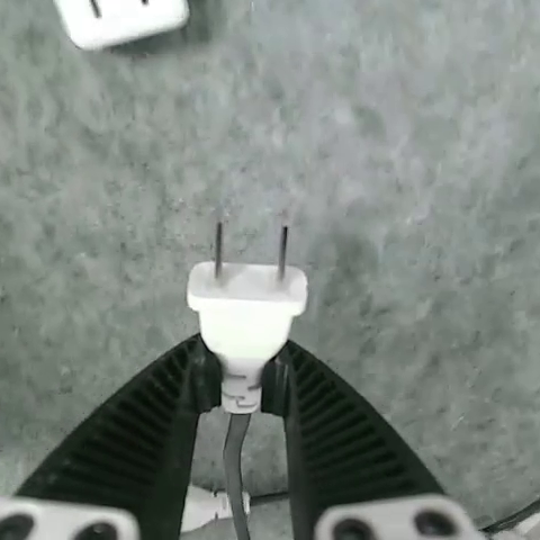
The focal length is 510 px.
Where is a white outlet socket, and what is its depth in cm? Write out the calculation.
Location: (123, 17)
Opposite edges: (63, 25), (183, 25)
Span in pixels = 183 - 63 = 120 px
Actual span ≈ 3.0 cm
Distance from the camera = focal length · actual span / span in pixels = 510 · 3.0 / 120 = 12.8 cm
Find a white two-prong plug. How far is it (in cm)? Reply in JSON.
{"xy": [244, 302], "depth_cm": 11.1}
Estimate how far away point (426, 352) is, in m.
0.20
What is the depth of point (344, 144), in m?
0.16
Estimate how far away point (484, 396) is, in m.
0.21
